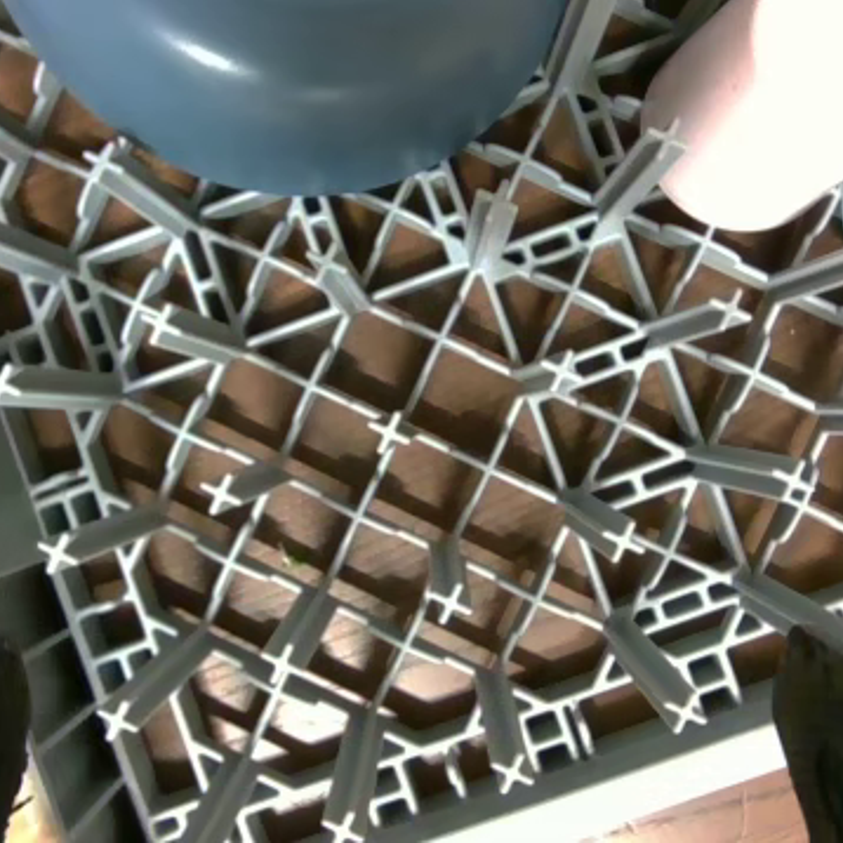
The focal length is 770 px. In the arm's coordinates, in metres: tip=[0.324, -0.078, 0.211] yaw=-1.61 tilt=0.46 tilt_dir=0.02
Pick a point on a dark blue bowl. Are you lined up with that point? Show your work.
Dark blue bowl: at (297, 93)
Where the gripper would land: (426, 518)
Gap right in the picture ≈ -0.036 m
Gap up in the picture ≈ 0.134 m
Picture right, in the arm's axes = (cos(yaw), sin(yaw)) = (cos(-1.61), sin(-1.61)) = (-0.039, -0.999)
Picture up, in the arm's axes = (-sin(yaw), cos(yaw)) = (0.999, -0.039)
Move = gap right × picture right + gap up × picture up = -0.036 × (-0.039, -0.999) + 0.134 × (0.999, -0.039) = (0.135, 0.031) m
Goal = tip + move = (0.324, -0.078) + (0.135, 0.031) = (0.459, -0.047) m
Length of the move = √(0.135² + 0.031²) = 0.139 m
Lined up (within 0.02 m)? 0.139 ≥ 0.02, so no
